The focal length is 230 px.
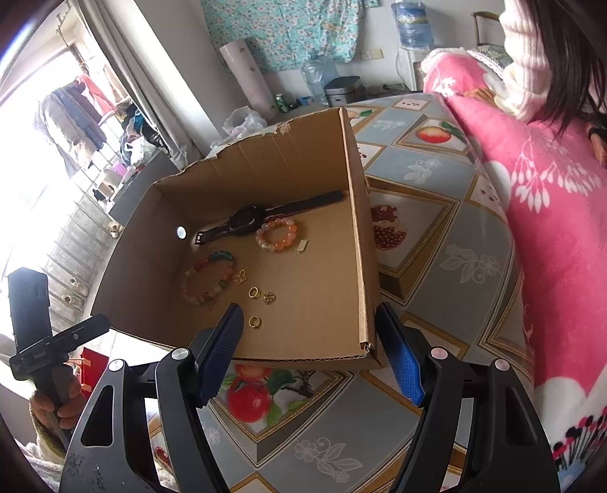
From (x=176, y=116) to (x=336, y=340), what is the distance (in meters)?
1.958

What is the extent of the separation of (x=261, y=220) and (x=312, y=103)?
1.798m

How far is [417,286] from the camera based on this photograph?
19.3cm

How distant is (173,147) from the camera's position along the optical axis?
4.915 feet

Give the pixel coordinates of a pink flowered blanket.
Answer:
(550, 227)

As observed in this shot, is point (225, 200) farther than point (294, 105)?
No

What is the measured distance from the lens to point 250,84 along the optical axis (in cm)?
146.6

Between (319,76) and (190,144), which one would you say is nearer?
(319,76)

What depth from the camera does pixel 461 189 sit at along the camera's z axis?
0.224 metres

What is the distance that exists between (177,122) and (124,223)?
2.922 ft

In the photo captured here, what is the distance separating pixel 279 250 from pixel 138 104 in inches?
72.94

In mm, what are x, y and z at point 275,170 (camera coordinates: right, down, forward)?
(-42, -96, 269)

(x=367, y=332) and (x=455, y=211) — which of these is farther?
(x=455, y=211)

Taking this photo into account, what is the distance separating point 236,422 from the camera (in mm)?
176

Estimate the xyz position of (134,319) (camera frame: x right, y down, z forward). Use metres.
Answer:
(-0.231, 0.091, 0.231)

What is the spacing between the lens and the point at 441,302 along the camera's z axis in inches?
6.90

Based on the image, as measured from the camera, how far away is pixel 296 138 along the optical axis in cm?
23.3

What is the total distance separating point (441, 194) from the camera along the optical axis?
232mm
